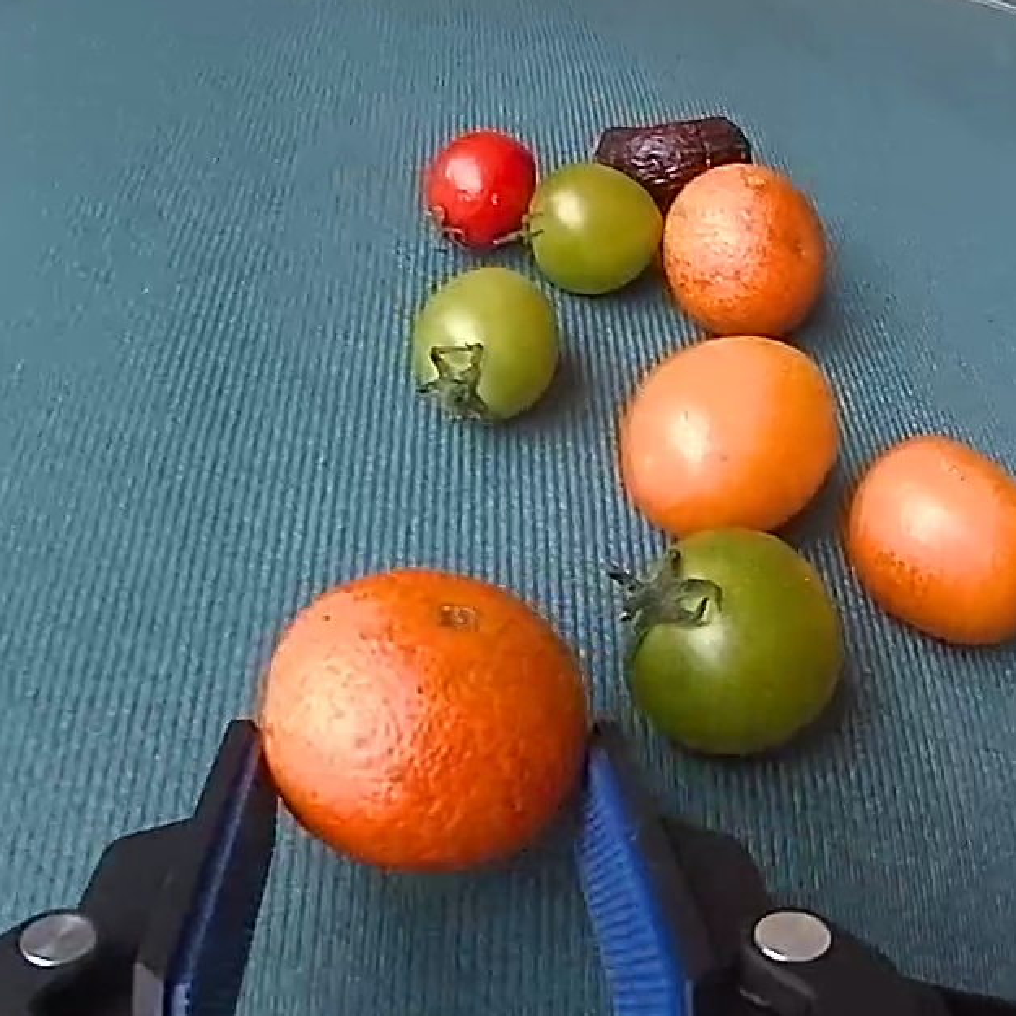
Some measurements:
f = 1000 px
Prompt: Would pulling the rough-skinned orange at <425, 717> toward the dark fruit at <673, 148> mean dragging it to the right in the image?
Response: yes

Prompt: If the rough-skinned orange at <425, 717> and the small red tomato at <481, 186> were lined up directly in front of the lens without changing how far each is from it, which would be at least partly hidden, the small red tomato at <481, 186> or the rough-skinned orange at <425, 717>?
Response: the small red tomato

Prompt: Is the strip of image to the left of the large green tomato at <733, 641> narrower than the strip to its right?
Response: no

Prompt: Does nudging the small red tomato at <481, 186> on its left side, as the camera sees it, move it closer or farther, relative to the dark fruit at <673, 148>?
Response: closer

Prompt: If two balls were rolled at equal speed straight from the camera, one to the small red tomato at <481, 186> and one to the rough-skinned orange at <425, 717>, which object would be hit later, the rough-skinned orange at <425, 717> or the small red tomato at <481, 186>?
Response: the small red tomato

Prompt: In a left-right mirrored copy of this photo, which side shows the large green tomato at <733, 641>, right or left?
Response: left

